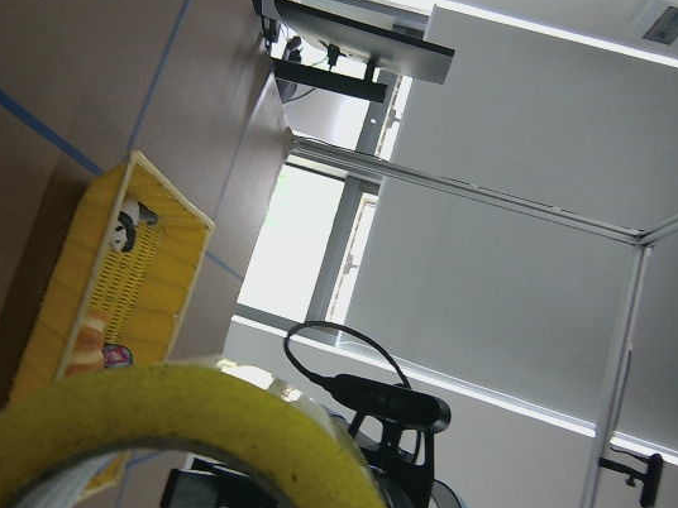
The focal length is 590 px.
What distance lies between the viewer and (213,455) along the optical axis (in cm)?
10.0

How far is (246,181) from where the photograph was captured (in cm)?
121.3

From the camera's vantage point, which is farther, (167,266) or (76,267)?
(167,266)

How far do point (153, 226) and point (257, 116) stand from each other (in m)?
0.42

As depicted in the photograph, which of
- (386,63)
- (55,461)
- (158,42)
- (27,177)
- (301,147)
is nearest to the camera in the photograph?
(55,461)

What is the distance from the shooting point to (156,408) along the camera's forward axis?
9.9 cm

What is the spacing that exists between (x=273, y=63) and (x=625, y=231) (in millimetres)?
902

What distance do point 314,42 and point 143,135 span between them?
56.4 centimetres

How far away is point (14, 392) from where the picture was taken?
602 mm

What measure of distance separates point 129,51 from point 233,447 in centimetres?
63.6

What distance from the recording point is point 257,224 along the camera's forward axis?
1.42 metres

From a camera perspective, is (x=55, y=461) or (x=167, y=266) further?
(x=167, y=266)

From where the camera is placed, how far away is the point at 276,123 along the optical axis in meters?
1.31

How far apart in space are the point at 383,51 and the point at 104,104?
0.61 m

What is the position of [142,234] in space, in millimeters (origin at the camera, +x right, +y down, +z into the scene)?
(-269, -27, 795)

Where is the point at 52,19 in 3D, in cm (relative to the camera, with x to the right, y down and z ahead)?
(-25.1, -20.6, 50.3)

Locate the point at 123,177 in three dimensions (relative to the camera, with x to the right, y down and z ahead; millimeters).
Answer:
(-221, -78, 593)

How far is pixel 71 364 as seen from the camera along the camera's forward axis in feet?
2.11

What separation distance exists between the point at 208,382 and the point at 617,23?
2.81 metres

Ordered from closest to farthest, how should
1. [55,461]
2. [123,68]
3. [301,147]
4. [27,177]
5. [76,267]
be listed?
[55,461]
[27,177]
[76,267]
[123,68]
[301,147]

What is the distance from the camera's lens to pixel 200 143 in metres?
0.92

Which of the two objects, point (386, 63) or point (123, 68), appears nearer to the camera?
point (123, 68)

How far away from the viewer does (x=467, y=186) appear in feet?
4.82
